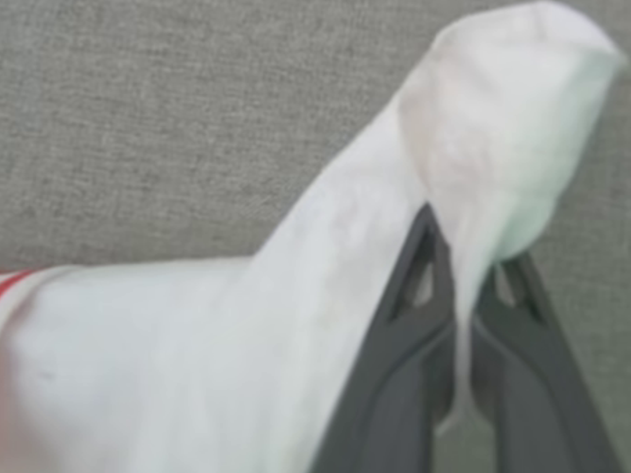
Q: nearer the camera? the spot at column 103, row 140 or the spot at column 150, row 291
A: The spot at column 150, row 291.
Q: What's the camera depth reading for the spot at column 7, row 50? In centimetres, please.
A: 17.5 cm.
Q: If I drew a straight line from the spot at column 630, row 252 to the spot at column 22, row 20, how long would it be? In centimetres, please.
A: 15.2 cm.
